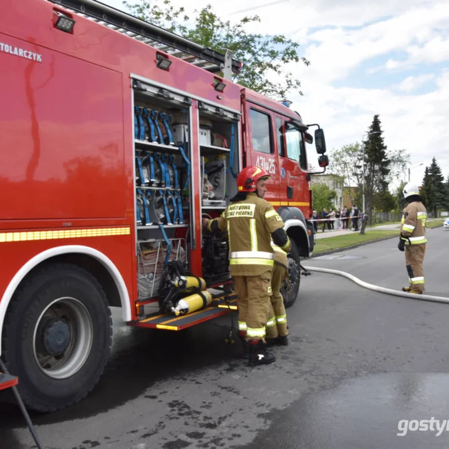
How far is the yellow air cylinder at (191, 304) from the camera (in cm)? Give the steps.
Edges: (172, 311), (211, 295)
Actual size ≈ 42.7 cm
Size in the image = sqrt((211 - 172)^2 + (311 - 295)^2) = 42 px
Focal length ≈ 500 px
Distance from the camera = focal length * actual size / size in the image = 500 * 42.7 / 42 = 508.3 cm
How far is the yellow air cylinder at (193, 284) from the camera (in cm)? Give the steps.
Edges: (182, 286), (206, 286)
Actual size ≈ 24.0 cm
Size in the image = 206 - 182 = 24 px
Distance from the camera = focal length * actual size / size in the image = 500 * 24.0 / 24 = 500.0 cm
